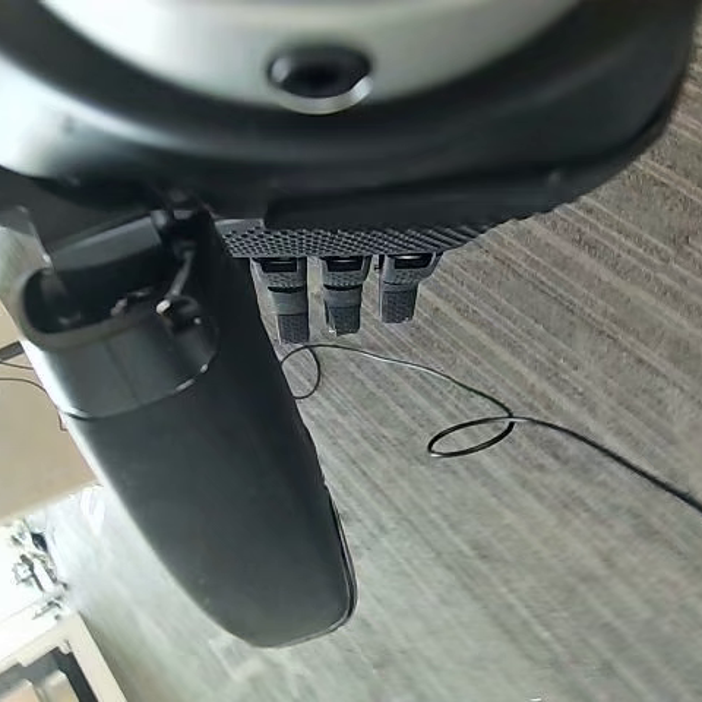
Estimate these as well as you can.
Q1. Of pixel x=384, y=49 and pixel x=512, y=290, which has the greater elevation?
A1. Pixel x=384, y=49

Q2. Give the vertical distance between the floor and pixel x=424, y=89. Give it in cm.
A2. 55.7 cm

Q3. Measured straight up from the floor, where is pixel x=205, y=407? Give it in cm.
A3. 57.3 cm

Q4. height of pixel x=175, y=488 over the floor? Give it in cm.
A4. 57.7 cm

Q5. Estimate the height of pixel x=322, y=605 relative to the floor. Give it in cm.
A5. 54.5 cm

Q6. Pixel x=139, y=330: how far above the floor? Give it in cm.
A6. 57.8 cm

